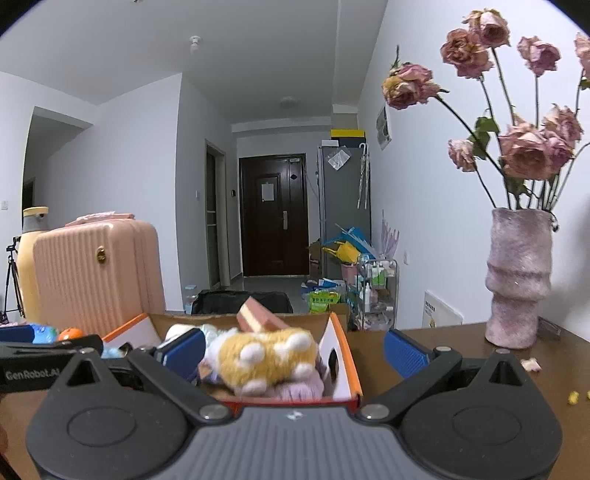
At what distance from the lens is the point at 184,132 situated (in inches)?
101.68

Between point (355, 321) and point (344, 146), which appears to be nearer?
point (355, 321)

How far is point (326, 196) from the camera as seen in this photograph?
2.862 metres

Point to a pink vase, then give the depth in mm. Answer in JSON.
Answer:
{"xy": [518, 281], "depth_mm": 330}

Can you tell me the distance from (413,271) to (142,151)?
2.808 metres

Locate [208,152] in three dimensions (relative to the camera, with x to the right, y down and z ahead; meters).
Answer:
(-1.226, -1.599, 3.510)

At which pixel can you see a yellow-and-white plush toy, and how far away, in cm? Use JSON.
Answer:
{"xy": [266, 355], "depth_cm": 24.5}

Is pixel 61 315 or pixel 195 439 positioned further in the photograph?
pixel 61 315

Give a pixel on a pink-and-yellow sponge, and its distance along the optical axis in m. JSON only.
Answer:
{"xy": [258, 319], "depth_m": 0.304}

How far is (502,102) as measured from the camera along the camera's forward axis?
0.520 m

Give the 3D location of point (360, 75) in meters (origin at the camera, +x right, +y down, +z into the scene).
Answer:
(0.695, -2.061, 2.384)

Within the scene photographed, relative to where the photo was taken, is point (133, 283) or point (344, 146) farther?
point (344, 146)

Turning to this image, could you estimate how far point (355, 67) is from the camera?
7.363 feet

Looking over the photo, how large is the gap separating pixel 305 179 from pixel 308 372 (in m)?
4.580

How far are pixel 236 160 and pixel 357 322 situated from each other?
12.060ft

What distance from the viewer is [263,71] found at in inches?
99.60

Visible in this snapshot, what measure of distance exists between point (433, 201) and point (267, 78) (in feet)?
8.663

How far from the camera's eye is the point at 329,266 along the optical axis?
2952 millimetres

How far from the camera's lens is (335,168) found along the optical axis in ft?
9.196

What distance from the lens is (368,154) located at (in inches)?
106.11

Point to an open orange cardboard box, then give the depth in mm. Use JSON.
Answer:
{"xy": [341, 351], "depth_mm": 311}
